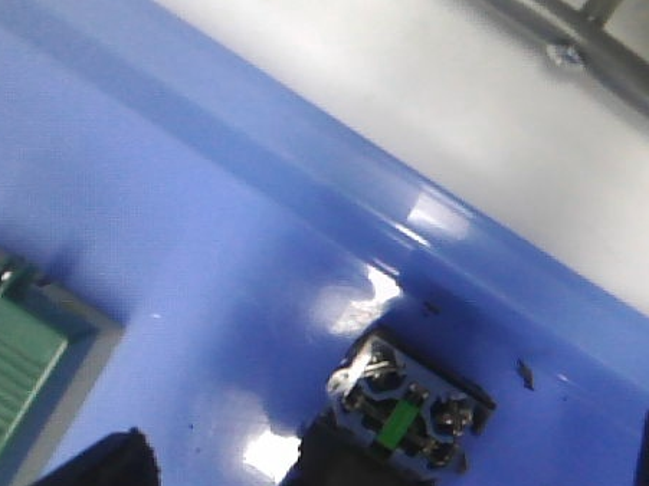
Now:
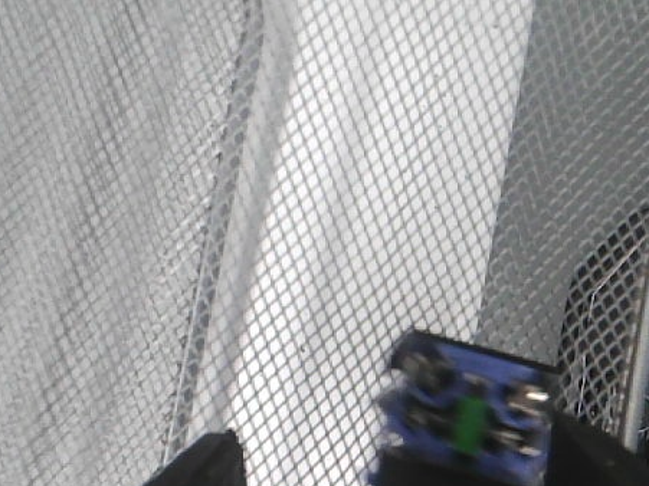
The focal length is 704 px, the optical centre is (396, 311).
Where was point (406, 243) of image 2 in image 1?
out of view
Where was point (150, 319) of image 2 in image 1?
out of view
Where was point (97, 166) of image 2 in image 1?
out of view
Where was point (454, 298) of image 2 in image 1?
out of view
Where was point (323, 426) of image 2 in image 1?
out of view
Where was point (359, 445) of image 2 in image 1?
out of view
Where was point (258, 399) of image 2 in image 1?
out of view
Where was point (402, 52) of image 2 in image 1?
out of view
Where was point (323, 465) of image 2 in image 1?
out of view
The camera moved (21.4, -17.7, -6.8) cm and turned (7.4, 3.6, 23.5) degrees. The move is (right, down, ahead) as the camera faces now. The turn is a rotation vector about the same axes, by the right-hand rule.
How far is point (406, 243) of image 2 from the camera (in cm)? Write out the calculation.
Same point in image 1: out of view, so can't triangulate
Estimated depth ≈ 26.5 cm
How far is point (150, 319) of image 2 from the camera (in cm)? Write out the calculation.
Same point in image 1: out of view, so can't triangulate
Estimated depth ≈ 25.9 cm
